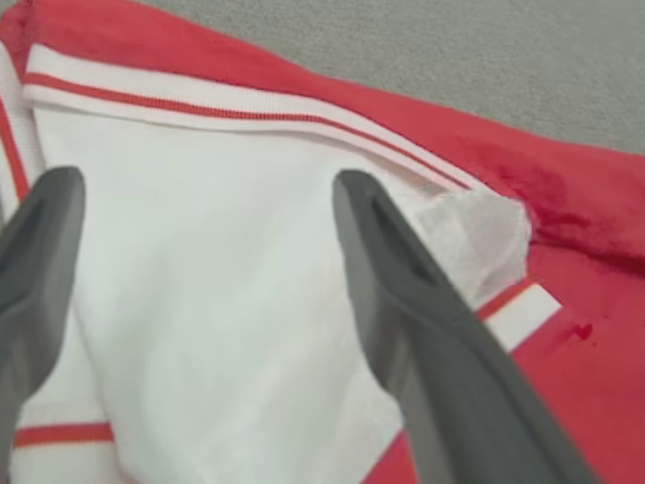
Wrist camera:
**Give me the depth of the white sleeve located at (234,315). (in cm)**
16.6 cm

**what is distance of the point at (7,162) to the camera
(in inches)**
6.5 in

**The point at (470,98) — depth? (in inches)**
11.3 in

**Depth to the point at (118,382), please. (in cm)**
14.6 cm

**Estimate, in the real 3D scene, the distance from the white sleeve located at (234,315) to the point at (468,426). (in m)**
0.101 m

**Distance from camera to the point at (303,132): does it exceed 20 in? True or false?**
False

